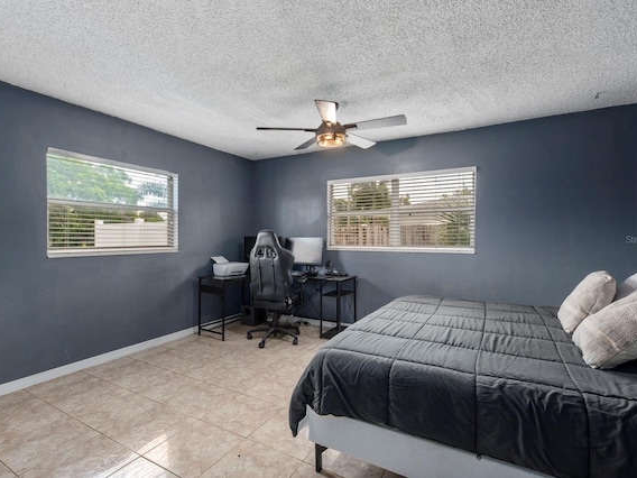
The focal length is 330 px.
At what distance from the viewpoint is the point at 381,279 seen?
422cm

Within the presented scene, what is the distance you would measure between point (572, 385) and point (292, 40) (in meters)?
2.31

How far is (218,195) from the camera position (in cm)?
458

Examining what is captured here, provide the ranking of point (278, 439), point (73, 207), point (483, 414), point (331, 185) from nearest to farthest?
point (483, 414) → point (278, 439) → point (73, 207) → point (331, 185)

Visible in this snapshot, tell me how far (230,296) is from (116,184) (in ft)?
6.98

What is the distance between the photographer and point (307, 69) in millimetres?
2389

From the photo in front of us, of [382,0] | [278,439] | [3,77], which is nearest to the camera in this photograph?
[382,0]

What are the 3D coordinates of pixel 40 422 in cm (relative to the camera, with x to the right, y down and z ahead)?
(-188, 124, 216)

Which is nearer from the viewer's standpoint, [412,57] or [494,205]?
[412,57]

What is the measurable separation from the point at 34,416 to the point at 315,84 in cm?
319

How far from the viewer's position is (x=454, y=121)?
3528mm

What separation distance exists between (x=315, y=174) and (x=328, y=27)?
2776 millimetres

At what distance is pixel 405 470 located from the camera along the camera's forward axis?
1.55 m

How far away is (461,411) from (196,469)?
142 centimetres

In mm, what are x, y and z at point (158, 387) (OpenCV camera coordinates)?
(-1343, 1246, 2699)

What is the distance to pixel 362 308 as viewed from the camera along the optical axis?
4.34 m

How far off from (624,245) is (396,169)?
91.6 inches

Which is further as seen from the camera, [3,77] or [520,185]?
[520,185]

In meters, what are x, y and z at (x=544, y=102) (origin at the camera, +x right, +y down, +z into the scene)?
(2.06, -1.25, 3.05)

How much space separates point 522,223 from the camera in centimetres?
351

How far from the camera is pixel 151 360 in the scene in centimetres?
328

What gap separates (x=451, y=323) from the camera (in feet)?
7.60

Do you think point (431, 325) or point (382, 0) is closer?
point (382, 0)
